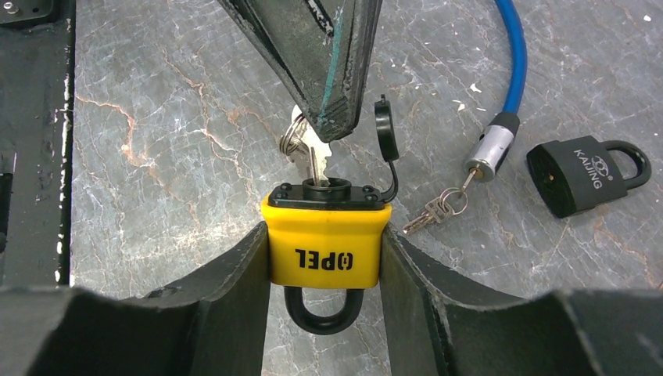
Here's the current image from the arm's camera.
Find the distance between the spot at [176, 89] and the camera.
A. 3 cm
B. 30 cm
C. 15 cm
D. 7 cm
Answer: B
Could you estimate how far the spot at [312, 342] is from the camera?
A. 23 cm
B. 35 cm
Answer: A
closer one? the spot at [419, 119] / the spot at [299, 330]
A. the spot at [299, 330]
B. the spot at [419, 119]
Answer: A
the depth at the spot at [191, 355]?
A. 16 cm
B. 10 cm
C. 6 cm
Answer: C
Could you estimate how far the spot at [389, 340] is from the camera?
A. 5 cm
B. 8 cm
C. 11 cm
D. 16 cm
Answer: C
